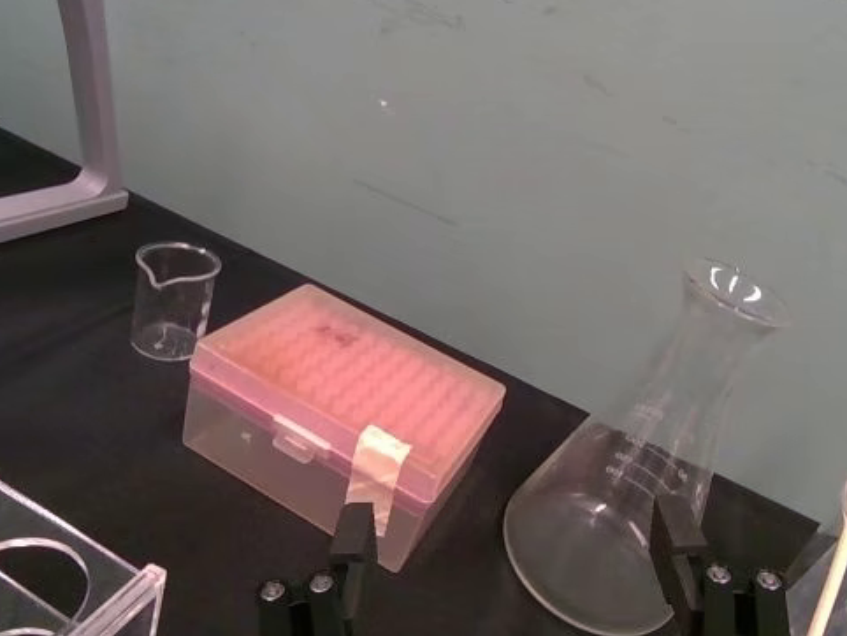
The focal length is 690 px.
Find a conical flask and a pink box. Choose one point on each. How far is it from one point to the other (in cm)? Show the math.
Conical flask: at (580, 515), depth ≈ 29.0 cm
Pink box: at (308, 371), depth ≈ 29.6 cm
Offset in the image plane ≈ 13.0 cm
Depth offset = 29.6 - 29.0 = 0.6 cm
Distance = √(offset in the image plane² + depth offset²) = √(13.0² + 0.6²) = 13.0 cm
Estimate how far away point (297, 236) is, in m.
0.778
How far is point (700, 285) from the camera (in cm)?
25.2
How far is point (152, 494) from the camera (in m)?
0.278
